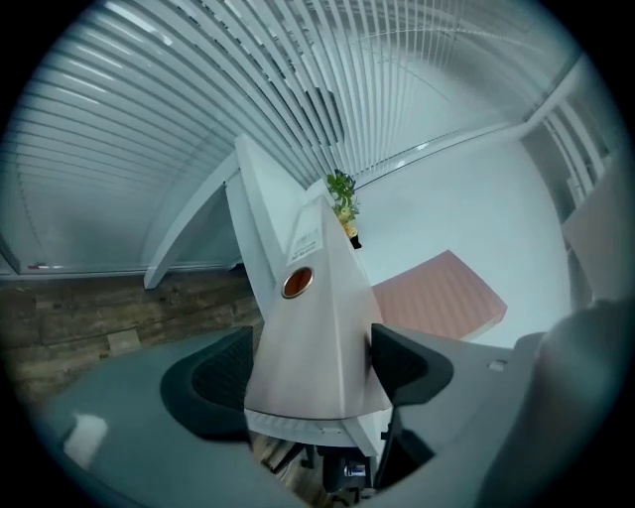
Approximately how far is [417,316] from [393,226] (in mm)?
674

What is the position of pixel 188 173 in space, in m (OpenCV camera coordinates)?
(-0.293, -0.177, 0.250)

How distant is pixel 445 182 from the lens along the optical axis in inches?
28.69

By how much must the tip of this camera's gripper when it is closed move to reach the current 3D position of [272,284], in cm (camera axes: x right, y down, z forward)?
(-6.6, -1.3, 7.1)

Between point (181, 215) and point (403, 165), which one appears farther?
point (403, 165)

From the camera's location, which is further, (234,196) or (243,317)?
(243,317)

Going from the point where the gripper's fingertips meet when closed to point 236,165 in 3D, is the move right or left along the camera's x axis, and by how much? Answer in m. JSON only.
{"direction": "left", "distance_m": 0.144}

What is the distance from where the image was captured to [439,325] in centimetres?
24.1

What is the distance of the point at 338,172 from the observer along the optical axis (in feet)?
1.306

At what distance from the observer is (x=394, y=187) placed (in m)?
0.829

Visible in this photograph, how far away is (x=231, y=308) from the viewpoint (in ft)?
2.624

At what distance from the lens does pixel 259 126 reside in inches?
9.46

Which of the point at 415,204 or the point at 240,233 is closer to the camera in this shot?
the point at 240,233

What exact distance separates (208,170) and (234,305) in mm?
806

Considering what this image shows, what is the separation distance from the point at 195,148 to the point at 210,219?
6.43 inches

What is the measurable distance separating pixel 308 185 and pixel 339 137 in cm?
20.2

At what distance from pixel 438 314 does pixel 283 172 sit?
18.98 inches

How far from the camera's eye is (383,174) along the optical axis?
59.5cm

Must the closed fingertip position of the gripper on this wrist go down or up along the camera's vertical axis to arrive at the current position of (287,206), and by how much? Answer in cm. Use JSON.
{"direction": "up", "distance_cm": 13.2}

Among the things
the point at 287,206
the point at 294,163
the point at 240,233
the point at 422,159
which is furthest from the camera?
the point at 422,159

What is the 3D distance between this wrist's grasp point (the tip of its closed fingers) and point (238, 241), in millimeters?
173

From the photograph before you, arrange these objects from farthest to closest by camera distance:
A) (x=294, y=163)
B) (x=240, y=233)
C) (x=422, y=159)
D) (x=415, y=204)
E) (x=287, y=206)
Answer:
(x=415, y=204) > (x=422, y=159) > (x=294, y=163) > (x=287, y=206) > (x=240, y=233)

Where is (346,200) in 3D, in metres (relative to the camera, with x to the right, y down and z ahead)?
(0.090, -0.162, 0.456)

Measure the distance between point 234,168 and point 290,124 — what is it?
16.6 centimetres

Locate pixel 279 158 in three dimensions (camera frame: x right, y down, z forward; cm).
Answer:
(-10.2, -24.5, 34.8)

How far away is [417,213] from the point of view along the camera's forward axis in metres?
0.799

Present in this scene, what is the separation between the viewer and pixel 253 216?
197mm
